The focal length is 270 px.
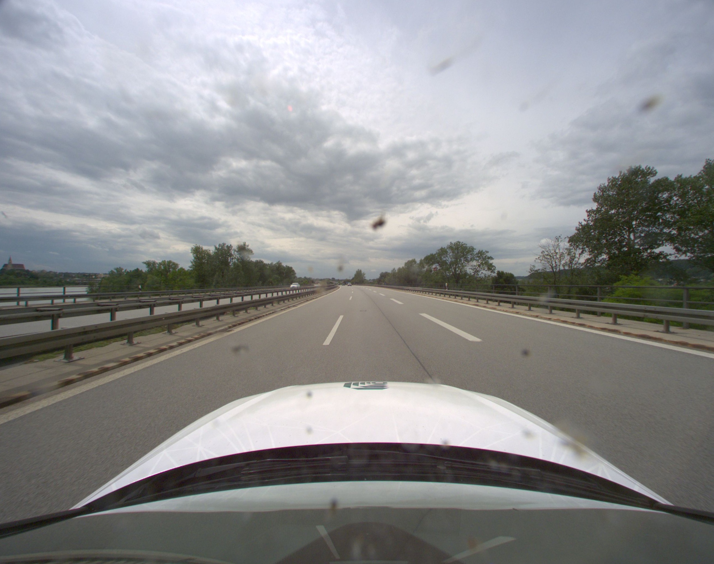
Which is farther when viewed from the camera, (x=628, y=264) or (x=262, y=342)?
(x=628, y=264)

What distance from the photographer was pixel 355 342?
21.9 feet

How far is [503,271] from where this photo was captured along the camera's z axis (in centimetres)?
6059

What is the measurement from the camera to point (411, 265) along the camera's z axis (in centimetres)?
7655

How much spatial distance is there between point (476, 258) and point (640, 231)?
2761cm

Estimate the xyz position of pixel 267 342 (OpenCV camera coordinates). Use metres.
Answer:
(-2.44, 1.57, 6.88)

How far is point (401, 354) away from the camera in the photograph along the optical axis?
5430 millimetres

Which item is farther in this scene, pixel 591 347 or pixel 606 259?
pixel 606 259

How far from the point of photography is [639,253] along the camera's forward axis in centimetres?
4061

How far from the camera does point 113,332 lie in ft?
18.6

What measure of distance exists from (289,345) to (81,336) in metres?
3.83

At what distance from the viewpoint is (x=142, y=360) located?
5425 mm

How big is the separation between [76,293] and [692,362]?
28754 millimetres

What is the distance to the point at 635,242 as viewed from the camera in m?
40.9

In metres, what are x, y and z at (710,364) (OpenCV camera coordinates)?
(5.65, 1.34, 4.32)

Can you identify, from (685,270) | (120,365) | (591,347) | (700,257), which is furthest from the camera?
(685,270)

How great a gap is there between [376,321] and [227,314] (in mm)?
6551

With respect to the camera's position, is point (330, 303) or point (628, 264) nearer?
point (330, 303)

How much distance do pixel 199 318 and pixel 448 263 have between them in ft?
233

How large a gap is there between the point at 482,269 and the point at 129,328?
6795cm

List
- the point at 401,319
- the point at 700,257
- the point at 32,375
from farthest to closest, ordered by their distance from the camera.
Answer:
the point at 700,257, the point at 401,319, the point at 32,375

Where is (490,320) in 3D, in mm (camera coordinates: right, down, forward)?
(4574, 1402, 9535)

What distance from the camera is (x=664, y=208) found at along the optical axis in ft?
129
